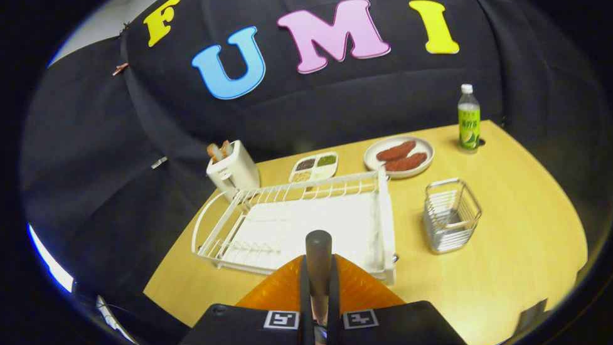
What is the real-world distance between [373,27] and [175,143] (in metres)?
1.058

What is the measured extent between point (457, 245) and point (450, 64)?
74.5 centimetres

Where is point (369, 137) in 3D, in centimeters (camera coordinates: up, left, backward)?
(16.0, -25.0, -77.9)

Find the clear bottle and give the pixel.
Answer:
[468,118]

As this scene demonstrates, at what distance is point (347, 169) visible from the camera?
0.597 m

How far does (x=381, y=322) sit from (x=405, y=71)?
80.1 cm

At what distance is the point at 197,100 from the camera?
0.774m

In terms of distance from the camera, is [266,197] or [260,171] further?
[260,171]

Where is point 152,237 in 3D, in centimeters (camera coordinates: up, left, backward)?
(-35.4, 75.7, -73.7)

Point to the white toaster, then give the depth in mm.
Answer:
[233, 169], 591 mm

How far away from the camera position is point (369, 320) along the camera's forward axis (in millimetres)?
58

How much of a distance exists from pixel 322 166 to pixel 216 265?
455 millimetres

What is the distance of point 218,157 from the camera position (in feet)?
2.058

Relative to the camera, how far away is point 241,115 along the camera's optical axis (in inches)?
31.54

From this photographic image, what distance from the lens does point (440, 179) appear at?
40.9 centimetres

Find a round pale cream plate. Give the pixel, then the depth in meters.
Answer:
(374, 159), 0.566 meters

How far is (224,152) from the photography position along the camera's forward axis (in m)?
0.638

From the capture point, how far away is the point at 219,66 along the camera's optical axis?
672 millimetres

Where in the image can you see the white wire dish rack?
(291, 222)

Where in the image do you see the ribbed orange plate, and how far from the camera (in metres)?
(366, 291), 0.088 metres

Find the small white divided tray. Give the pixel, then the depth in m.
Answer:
(314, 167), 0.661 m

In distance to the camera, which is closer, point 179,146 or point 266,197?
point 266,197

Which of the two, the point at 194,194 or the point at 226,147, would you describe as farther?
the point at 194,194
